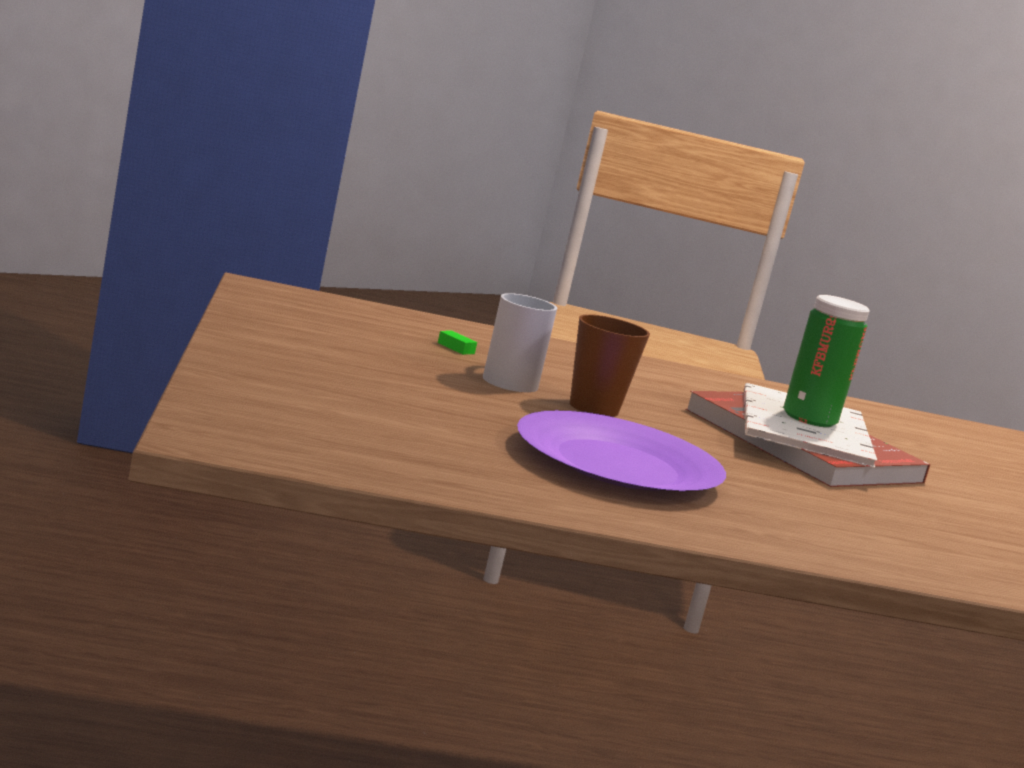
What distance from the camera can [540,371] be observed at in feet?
5.730

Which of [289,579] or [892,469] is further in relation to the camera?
[289,579]

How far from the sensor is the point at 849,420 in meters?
1.817

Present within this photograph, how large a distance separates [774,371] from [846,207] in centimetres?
54.0

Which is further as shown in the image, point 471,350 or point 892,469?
point 471,350

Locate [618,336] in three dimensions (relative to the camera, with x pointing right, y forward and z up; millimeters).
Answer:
(121, 1671, 54)

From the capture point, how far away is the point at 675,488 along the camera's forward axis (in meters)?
1.456

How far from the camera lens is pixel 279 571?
8.401 ft

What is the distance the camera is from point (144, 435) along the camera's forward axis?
1316mm

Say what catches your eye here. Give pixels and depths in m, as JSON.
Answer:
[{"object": "cup", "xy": [605, 363], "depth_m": 1.684}, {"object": "plate", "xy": [621, 451], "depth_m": 1.581}]

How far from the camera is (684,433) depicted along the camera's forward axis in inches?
67.75

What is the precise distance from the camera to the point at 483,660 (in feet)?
7.894

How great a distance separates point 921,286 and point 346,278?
180.0 cm

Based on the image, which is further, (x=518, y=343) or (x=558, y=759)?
(x=558, y=759)

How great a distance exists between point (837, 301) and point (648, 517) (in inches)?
18.58

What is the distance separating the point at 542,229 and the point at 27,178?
1.887 meters

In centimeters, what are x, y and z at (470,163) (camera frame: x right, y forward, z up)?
(-13.8, 491.3, 73.4)

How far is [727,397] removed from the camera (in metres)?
1.831
